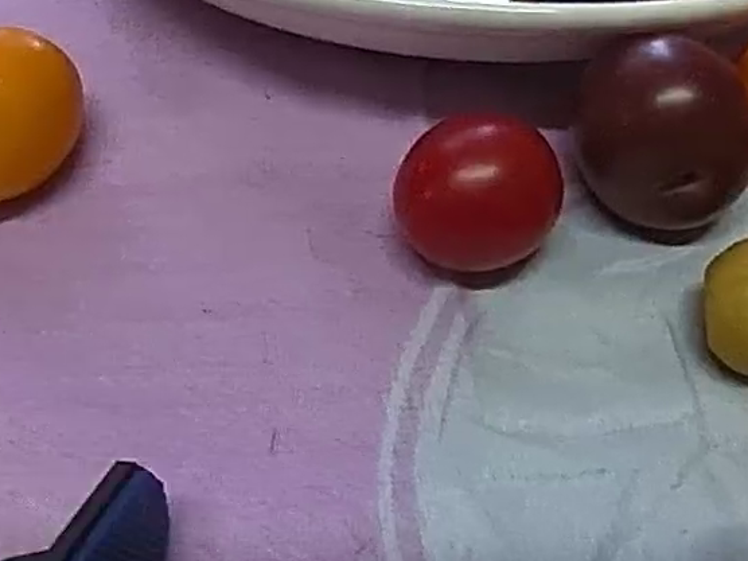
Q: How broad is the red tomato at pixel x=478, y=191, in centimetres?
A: roughly 3.2 cm
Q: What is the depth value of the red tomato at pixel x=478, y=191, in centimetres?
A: It's roughly 14.9 cm from the lens.
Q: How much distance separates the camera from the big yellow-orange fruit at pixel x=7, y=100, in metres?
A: The camera is 0.144 m from the big yellow-orange fruit at pixel x=7, y=100.
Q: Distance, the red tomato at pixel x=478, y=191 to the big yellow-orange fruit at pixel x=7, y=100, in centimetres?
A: I get 9.6 cm.
